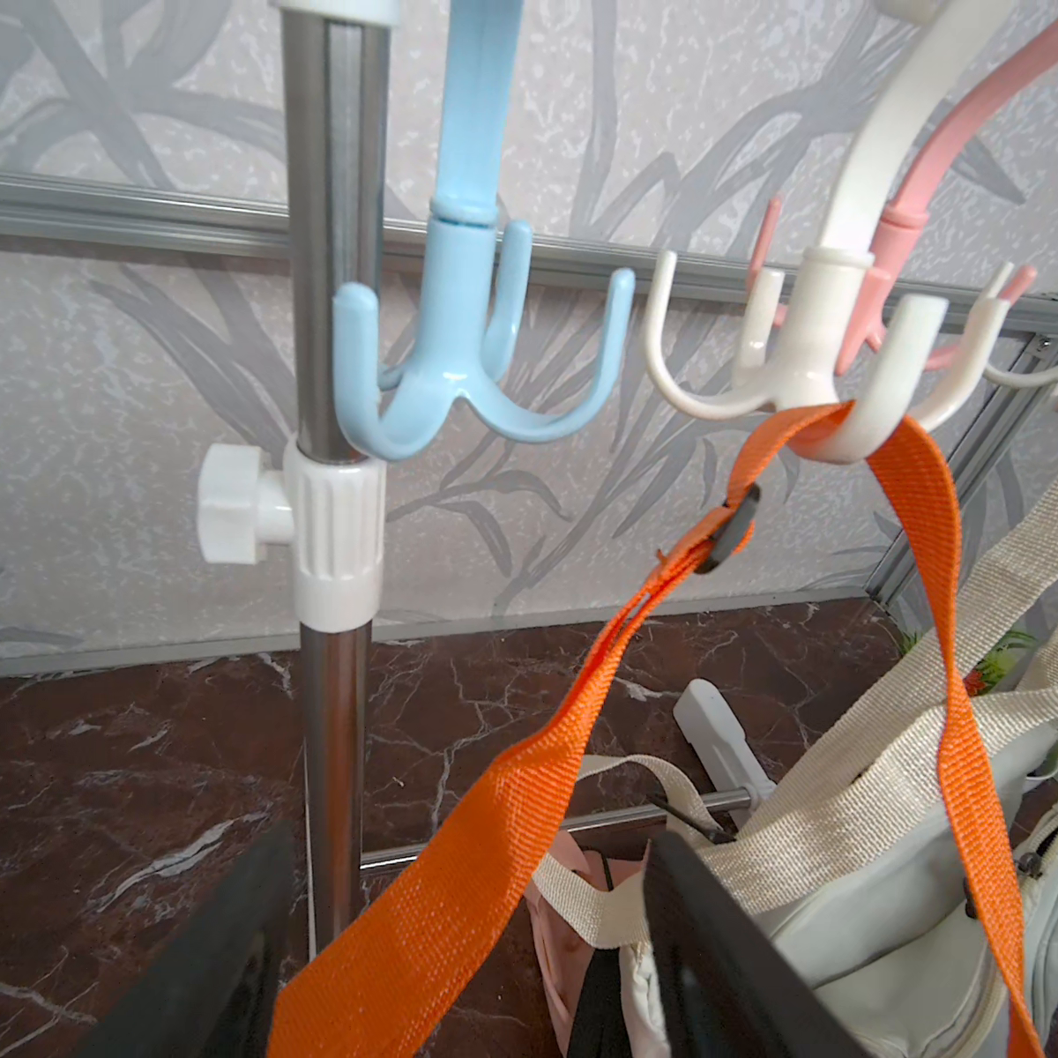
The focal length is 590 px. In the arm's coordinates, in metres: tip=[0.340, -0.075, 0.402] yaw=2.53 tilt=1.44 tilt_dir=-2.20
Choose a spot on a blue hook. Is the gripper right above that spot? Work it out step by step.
Blue hook: pixel (468, 336)
Where the gripper would land: (439, 968)
Error right in the image ≈ -0.009 m (measured in the arm's xy plane; from this camera angle, the point appears right of the landing spot)
Error up in the image ≈ 0.078 m
Image right, in the arm's axes = (cos(yaw), sin(yaw)) = (cos(2.53), sin(2.53)) = (-0.819, 0.574)
Image up, in the arm's axes = (-sin(yaw), cos(yaw)) = (-0.574, -0.819)
Move = error right × image right + error up × image up = -0.009 × (-0.819, 0.574) + 0.078 × (-0.574, -0.819) = (-0.037, -0.069) m
Target = tip + move = (0.340, -0.075) + (-0.037, -0.069) = (0.303, -0.144) m
Length of the move = √((-0.037)² + (-0.069)²) = 0.078 m
Lined up (within 0.02 m)? 0.078 ≥ 0.02, so no
